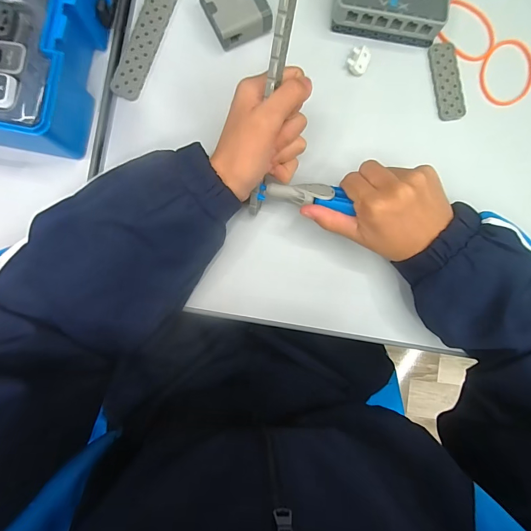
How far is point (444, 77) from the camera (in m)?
0.33
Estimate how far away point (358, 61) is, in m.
0.33
